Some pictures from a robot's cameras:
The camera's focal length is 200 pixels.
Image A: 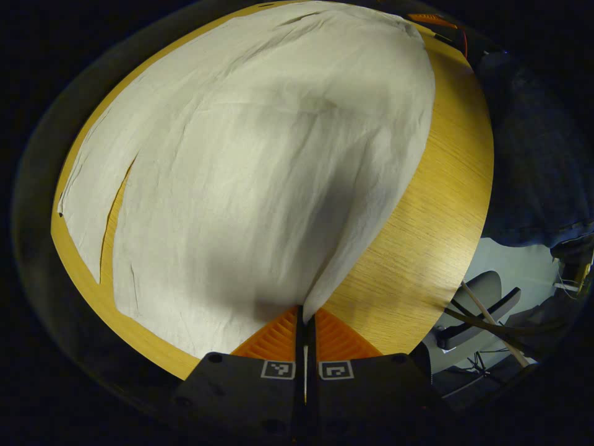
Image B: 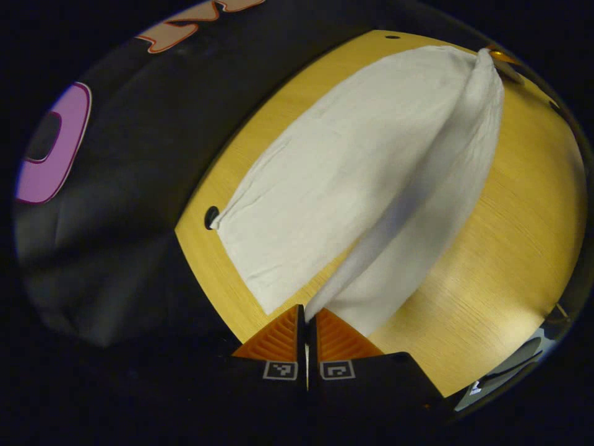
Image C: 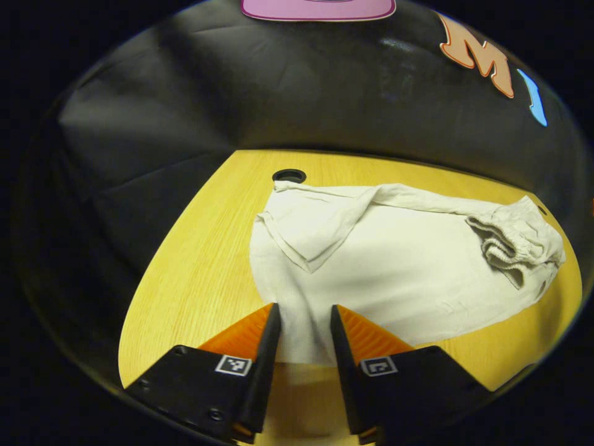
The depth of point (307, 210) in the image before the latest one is 260mm.
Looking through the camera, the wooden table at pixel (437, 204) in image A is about 123mm away.
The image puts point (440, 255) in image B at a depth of 164mm.
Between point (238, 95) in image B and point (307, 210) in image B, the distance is 317mm.
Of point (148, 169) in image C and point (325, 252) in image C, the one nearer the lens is point (325, 252) in image C.
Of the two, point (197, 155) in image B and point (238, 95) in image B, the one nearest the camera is point (238, 95) in image B.
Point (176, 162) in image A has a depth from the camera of 137mm.
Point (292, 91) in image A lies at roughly 124mm from the camera.
